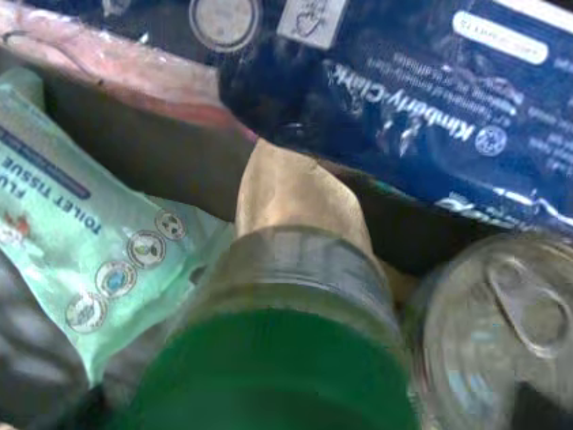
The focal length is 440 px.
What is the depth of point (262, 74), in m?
0.13
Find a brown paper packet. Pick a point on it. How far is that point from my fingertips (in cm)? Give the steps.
Where the fingertips would meet: at (313, 405), depth ~ 9.5 cm
Brown paper packet: at (298, 204), depth ~ 13.6 cm
Ahead = object depth - fingertip depth = 13.6 - 9.5 = 4.1 cm
Right of the fingertips ~ -0.5 cm
Down from the fingertips ~ -4.7 cm
Total distance = sqrt(ahead**2 + right**2 + down**2) = sqrt(4.1**2 + (-0.5)**2 + (-4.7)**2) = 6.3 cm
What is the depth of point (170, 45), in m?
0.12
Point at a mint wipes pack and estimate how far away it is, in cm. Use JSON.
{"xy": [34, 219], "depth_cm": 15.1}
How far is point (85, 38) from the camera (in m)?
0.12
